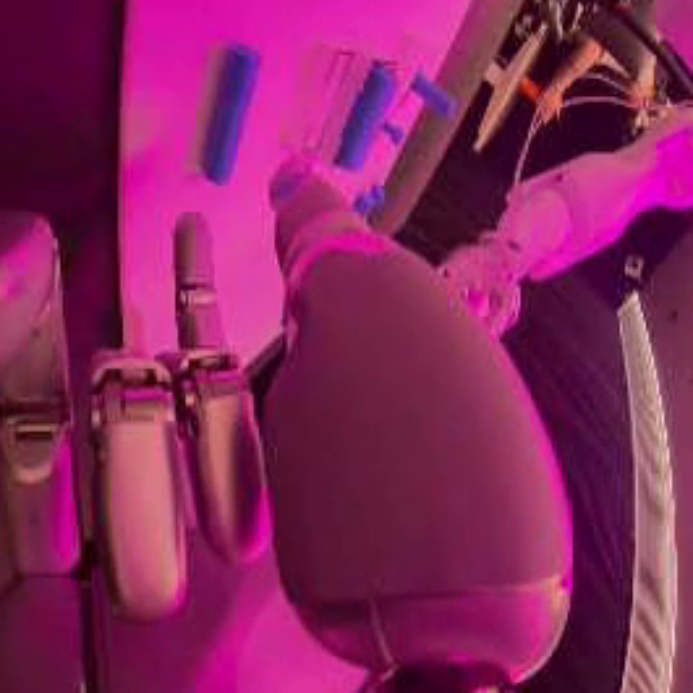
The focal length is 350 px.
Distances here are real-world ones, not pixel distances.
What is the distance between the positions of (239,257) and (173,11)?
15.8cm

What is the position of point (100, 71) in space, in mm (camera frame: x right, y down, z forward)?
(-78, -74, 82)

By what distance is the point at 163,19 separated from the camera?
0.088m

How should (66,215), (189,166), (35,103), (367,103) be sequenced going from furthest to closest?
(367,103) → (189,166) → (66,215) → (35,103)

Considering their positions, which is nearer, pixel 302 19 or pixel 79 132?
pixel 79 132

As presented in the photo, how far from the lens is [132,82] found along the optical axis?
0.306ft

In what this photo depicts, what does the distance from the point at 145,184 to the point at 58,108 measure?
0.051 metres

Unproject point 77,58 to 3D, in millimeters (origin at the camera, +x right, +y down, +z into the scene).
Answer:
(-81, -73, 72)

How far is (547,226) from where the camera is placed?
434 millimetres

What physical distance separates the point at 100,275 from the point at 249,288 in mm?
159

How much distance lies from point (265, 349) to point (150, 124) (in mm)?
369

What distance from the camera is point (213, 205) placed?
17.7 cm

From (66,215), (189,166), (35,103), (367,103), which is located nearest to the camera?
(35,103)

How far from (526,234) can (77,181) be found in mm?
486

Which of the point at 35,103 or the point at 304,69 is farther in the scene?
the point at 304,69

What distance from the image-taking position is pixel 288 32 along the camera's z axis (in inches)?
5.68

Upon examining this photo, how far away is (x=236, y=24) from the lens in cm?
11.7

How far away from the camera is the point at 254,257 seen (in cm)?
26.2

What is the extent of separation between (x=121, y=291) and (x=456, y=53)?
46.2 cm

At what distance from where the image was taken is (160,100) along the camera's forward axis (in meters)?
0.109

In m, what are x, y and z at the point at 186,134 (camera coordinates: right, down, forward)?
(-0.067, -0.075, 0.131)

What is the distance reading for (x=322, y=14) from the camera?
15.5 cm

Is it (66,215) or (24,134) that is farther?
(66,215)
